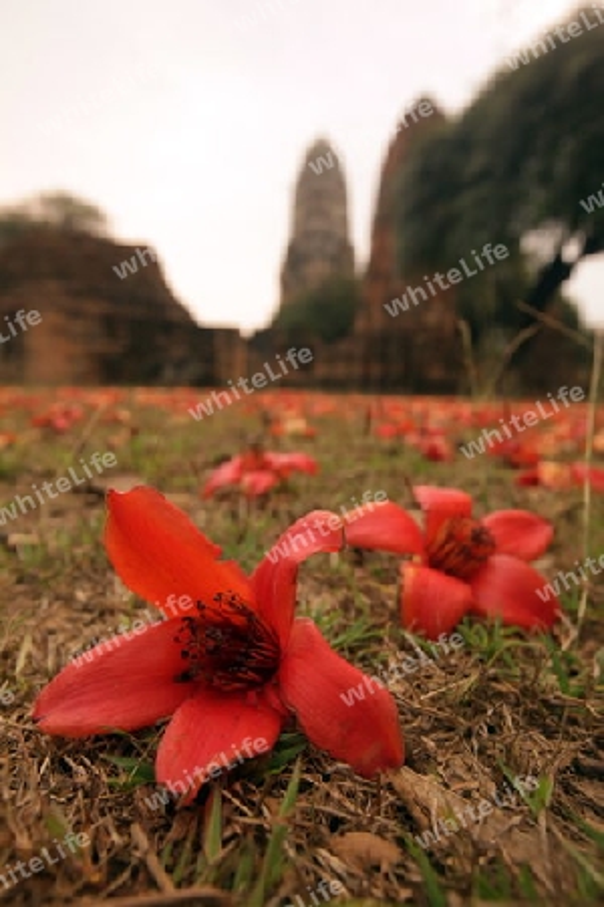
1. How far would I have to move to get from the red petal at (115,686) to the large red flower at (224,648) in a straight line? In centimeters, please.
3.4 centimeters
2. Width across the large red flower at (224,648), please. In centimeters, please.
Something like 10.4 centimeters.
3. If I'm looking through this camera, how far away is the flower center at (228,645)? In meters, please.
I'd estimate 0.250 meters.
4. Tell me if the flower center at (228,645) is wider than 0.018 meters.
yes
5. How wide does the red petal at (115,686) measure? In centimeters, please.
That'd be about 2.7 centimeters.
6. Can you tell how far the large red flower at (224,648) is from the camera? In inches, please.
About 9.8 inches from the camera.
